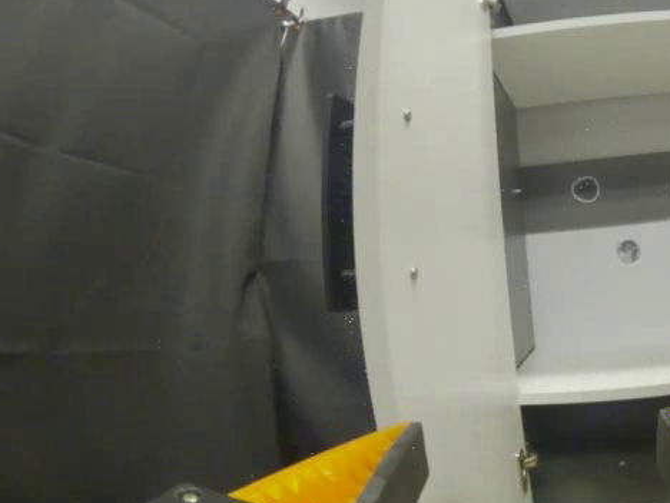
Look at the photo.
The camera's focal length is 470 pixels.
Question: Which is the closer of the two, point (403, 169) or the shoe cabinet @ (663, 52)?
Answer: point (403, 169)

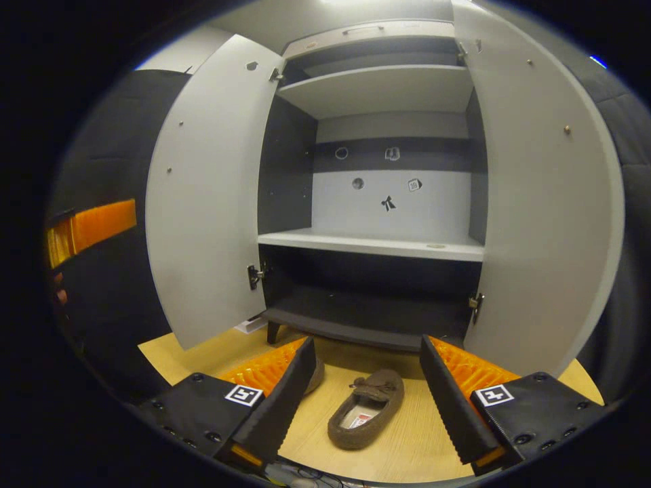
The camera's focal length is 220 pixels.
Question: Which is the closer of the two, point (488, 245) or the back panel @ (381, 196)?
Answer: point (488, 245)

